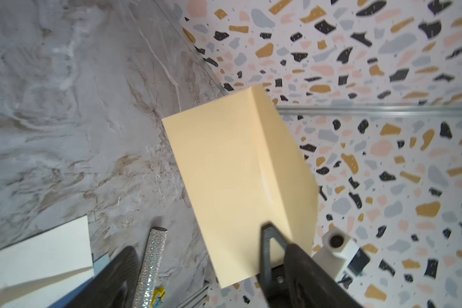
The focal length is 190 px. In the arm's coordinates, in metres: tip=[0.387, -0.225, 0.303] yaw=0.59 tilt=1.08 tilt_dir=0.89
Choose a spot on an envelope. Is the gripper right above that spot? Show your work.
Envelope: pixel (224, 177)
Spot straight below the gripper: (13, 170)
Offset right in the picture ≈ 0.113 m
Offset up in the picture ≈ -0.004 m
Picture right, in the arm's axes = (cos(yaw), sin(yaw)) = (cos(0.59), sin(0.59)) = (0.831, 0.556)
Picture up, in the arm's axes = (-sin(yaw), cos(yaw)) = (-0.556, 0.831)
Move = offset right · picture right + offset up · picture up = 0.113 · (0.831, 0.556) + (-0.004) · (-0.556, 0.831) = (0.096, 0.060) m
Goal = tip + move = (0.387, -0.225) + (0.096, 0.060) = (0.483, -0.165) m
Length of the move = √(0.096² + 0.060²) = 0.113 m
Lined up (within 0.02 m)? 0.113 ≥ 0.02, so no
